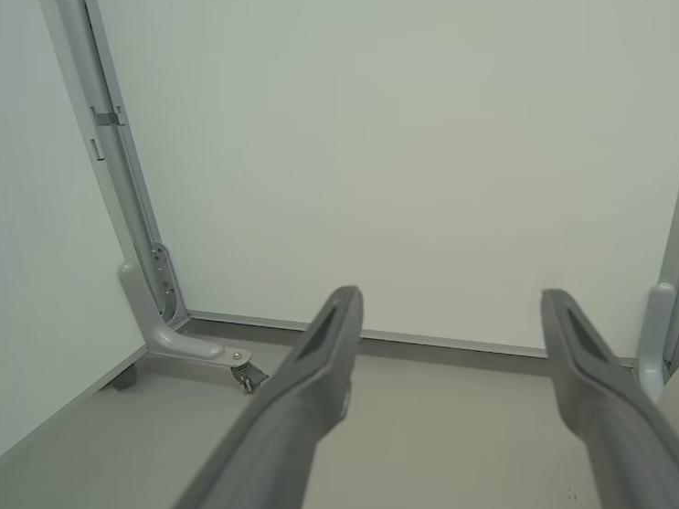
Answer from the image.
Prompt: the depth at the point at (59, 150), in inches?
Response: 29.9

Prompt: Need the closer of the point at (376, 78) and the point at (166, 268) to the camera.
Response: point at (376, 78)

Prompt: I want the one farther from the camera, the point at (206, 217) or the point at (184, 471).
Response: point at (206, 217)

